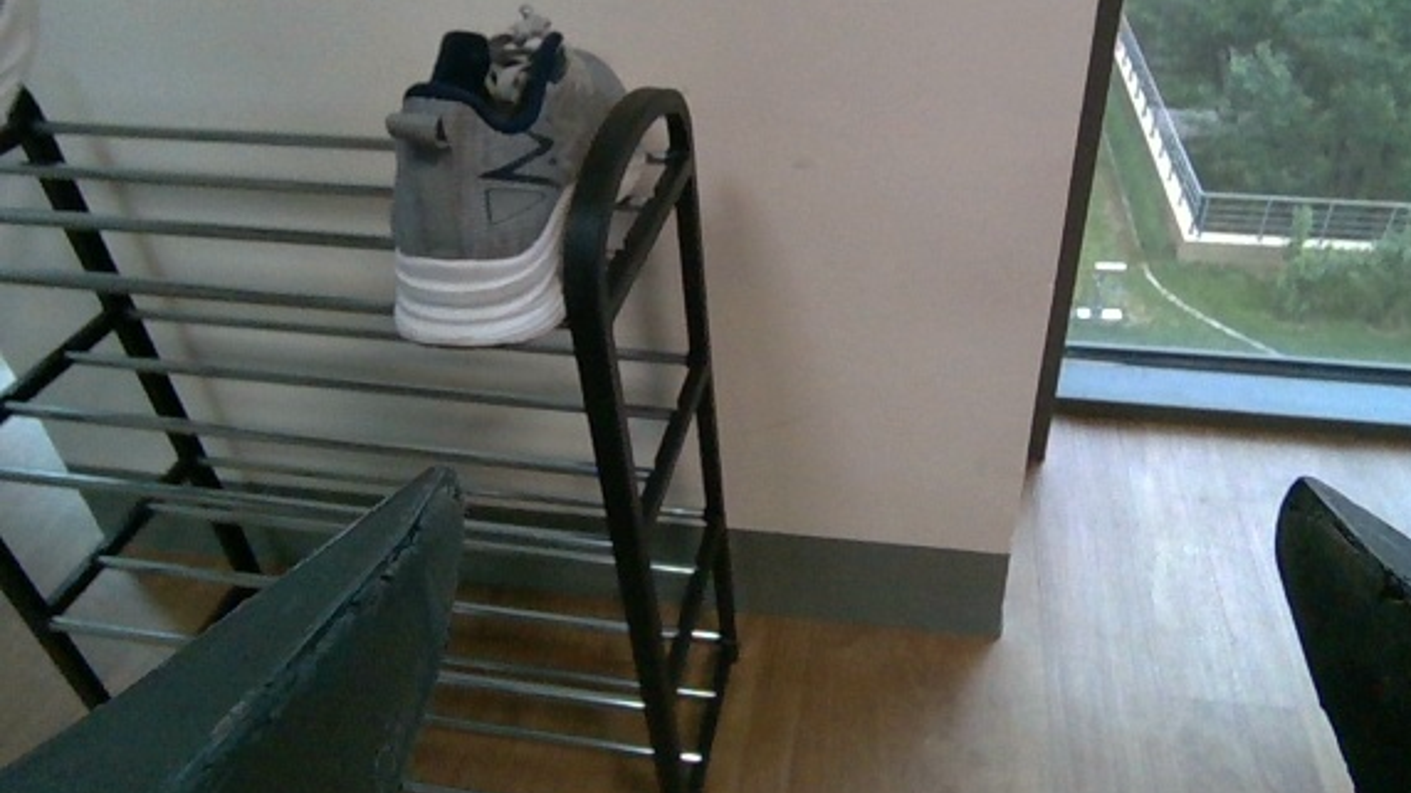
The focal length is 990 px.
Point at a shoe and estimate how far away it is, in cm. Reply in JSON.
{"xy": [497, 132], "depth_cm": 43.6}
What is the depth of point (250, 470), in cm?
80.2
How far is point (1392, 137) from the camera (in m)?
1.007
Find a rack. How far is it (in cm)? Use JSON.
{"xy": [233, 398], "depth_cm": 81.8}
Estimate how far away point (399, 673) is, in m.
0.085
